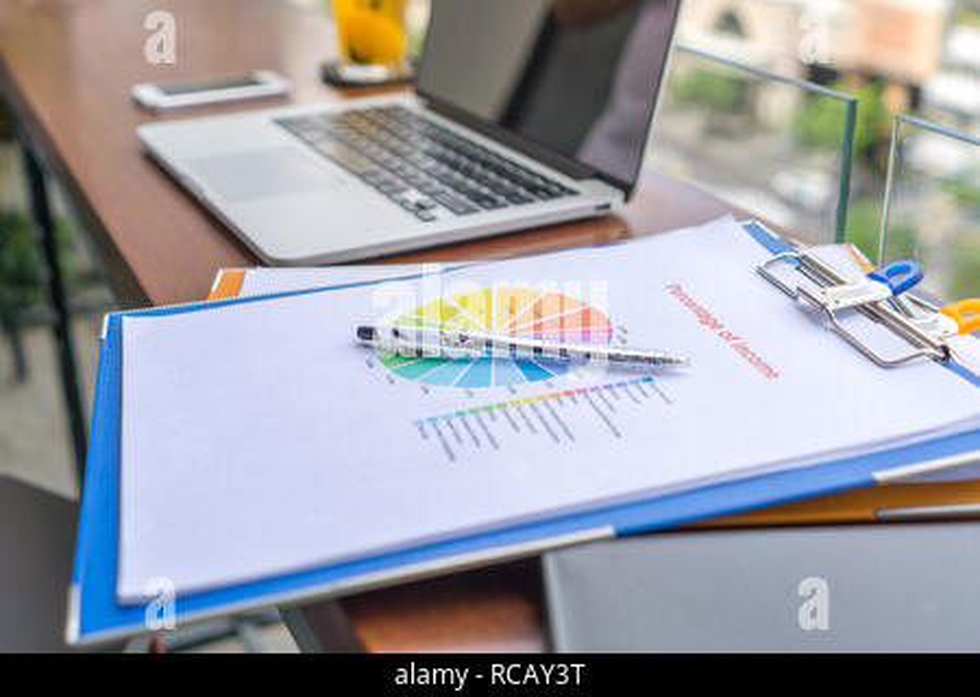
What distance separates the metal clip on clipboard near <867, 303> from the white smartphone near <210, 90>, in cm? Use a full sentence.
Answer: The straight-line distance between the metal clip on clipboard near <867, 303> and the white smartphone near <210, 90> is 70 centimetres.
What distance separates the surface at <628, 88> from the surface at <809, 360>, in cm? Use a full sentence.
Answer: The straight-line distance between the surface at <628, 88> and the surface at <809, 360> is 29 centimetres.
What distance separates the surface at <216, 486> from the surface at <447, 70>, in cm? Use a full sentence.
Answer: The straight-line distance between the surface at <216, 486> and the surface at <447, 70> is 57 centimetres.
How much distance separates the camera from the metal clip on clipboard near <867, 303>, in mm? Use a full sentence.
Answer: From the viewpoint of this photo, the metal clip on clipboard near <867, 303> is 727 millimetres away.
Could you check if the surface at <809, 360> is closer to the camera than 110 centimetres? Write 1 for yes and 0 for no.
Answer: 1
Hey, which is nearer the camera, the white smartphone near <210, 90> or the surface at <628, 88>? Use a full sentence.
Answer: When the white smartphone near <210, 90> and the surface at <628, 88> are compared by distance to the camera, the closer is the surface at <628, 88>.
